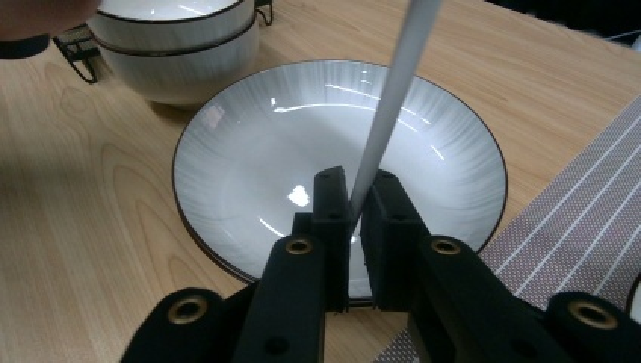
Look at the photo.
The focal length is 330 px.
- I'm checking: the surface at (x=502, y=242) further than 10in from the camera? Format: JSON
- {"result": false}
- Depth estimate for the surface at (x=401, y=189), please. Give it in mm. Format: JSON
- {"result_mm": 91}
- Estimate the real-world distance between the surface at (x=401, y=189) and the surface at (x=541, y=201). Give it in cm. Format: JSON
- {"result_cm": 17}
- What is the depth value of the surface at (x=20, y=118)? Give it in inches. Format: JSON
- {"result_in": 10}
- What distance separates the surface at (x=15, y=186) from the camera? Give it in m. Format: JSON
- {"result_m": 0.21}
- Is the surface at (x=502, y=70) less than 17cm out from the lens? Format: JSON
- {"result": false}
